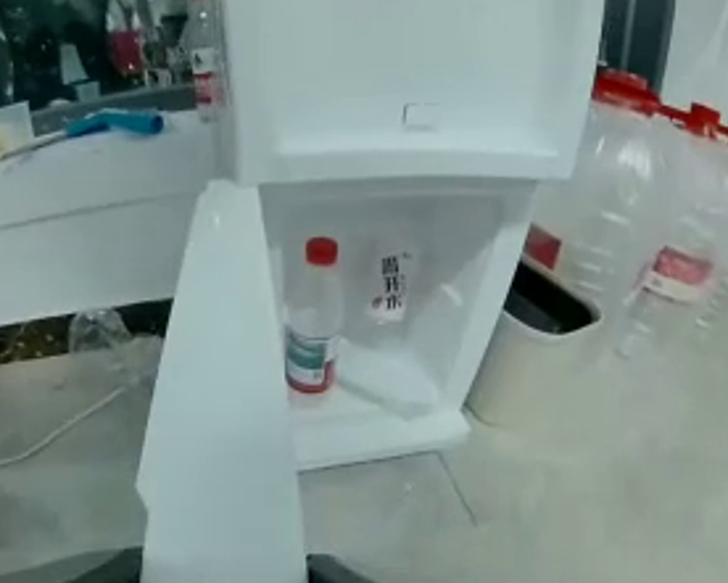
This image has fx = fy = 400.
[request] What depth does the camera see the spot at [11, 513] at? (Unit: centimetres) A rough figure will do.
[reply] about 34 centimetres
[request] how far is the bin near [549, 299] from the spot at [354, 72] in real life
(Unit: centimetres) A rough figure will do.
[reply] about 51 centimetres
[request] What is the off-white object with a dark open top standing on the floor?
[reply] a trash bin
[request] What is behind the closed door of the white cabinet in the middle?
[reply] The cabinet door is not closed; it is open, and a bottle with a red cap can be seen inside.
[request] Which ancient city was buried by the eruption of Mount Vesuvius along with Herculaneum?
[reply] Pompeii
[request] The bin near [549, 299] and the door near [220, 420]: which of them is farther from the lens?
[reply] the bin
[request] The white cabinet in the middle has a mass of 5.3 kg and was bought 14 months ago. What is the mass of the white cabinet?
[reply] The white cabinet has a mass of 5.3 kg.
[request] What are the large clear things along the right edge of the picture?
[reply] big plastic water jugs
